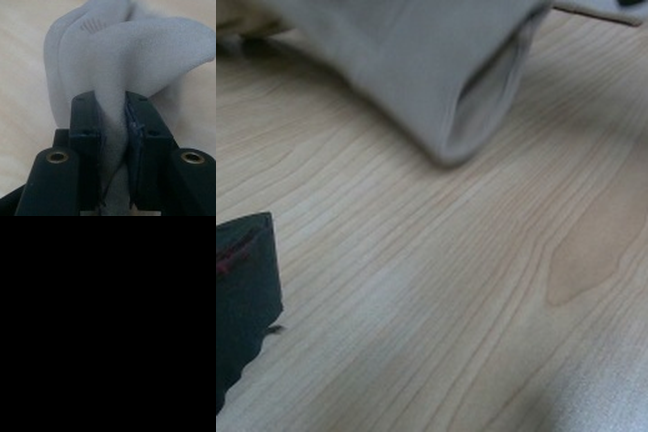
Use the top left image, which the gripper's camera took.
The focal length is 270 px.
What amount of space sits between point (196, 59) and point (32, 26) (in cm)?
14.1

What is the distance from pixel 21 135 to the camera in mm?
168

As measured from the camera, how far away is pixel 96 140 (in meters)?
0.08

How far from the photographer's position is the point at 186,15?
0.21 metres

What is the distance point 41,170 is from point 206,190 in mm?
38

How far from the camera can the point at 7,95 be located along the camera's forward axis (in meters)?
0.18

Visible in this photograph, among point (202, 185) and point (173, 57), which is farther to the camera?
point (173, 57)

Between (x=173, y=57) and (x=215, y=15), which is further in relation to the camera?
(x=215, y=15)

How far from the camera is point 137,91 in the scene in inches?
4.86

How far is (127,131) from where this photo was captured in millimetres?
95

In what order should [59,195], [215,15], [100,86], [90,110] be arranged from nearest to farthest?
1. [59,195]
2. [90,110]
3. [100,86]
4. [215,15]

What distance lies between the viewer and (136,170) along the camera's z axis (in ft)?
0.27

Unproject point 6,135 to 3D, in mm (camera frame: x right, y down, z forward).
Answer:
(-65, 18, 168)

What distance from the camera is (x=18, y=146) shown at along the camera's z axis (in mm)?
164

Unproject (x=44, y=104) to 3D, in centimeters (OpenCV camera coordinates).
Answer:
(-4.3, -0.2, 17.7)

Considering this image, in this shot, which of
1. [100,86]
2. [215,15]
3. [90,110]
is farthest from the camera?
[215,15]

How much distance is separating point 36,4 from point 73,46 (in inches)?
4.27

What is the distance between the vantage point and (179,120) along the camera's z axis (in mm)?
170

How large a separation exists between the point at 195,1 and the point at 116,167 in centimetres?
17.5

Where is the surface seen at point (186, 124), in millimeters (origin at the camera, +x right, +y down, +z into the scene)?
(47, 10, 168)

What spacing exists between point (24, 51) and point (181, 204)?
0.557 feet

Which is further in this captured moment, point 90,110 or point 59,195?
point 90,110

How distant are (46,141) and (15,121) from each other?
2.6cm
